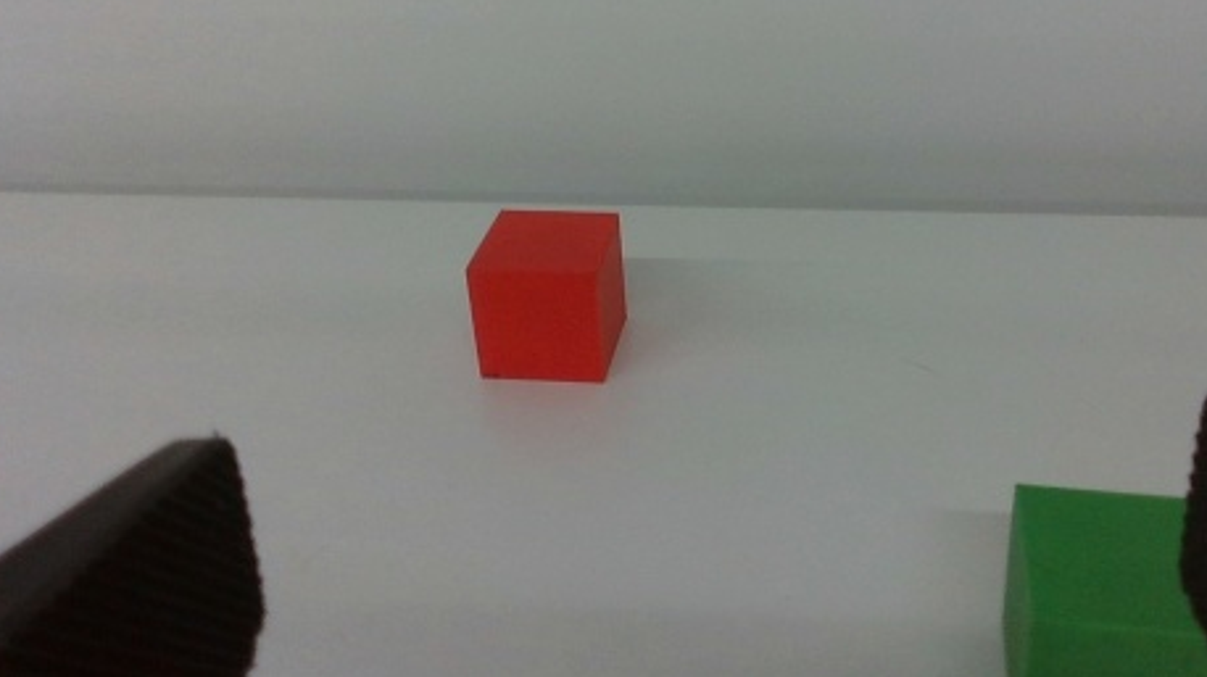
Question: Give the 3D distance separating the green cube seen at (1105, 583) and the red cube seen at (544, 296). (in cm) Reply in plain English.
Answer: The estimated distance from the red cube seen at (544, 296) to the green cube seen at (1105, 583) is 22.5 centimetres.

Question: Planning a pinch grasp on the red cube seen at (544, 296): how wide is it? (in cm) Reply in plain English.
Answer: The width across the red cube seen at (544, 296) works out to 6.0 centimetres.

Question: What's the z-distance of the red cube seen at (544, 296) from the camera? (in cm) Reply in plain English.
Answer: The red cube seen at (544, 296) appears at a camera distance of 44.1 centimetres.

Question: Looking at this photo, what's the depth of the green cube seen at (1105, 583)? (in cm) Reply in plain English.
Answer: From the lens, the green cube seen at (1105, 583) is about 28.2 centimetres away.

